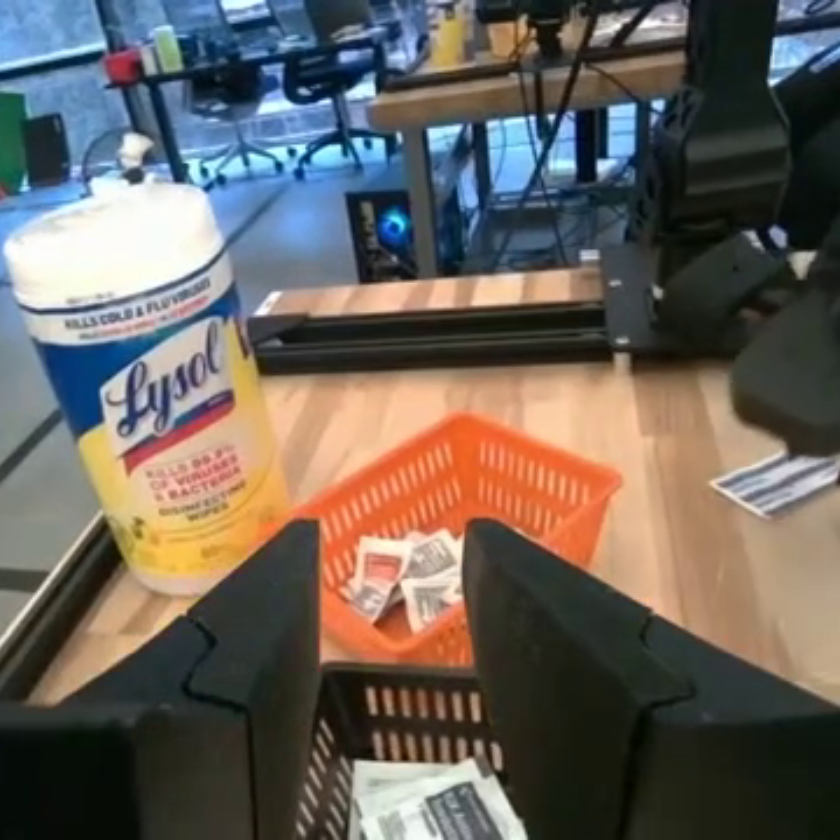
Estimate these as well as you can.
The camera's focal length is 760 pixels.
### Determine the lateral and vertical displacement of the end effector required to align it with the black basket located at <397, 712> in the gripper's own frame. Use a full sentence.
The in-plane displacement from the gripper axis to the black basket located at <397, 712> amounts to 1.8 cm to the right and 16.0 cm down.

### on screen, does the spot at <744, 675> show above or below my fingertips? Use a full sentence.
In the image, the spot at <744, 675> is below the fingertips.

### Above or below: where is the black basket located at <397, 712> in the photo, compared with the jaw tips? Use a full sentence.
In the photo, the black basket located at <397, 712> is below the jaw tips.

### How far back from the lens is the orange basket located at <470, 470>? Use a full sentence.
The orange basket located at <470, 470> appears at a camera distance of 45.6 cm.

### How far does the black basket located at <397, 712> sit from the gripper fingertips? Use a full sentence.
The gap between the jaw tips and the black basket located at <397, 712> is about 22.3 cm.

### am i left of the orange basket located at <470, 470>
Yes.

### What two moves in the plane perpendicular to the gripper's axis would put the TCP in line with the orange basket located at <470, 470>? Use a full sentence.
To center the orange basket located at <470, 470> on the tool axis, the gripper moves 7.5 cm to the right and 12.5 cm down.

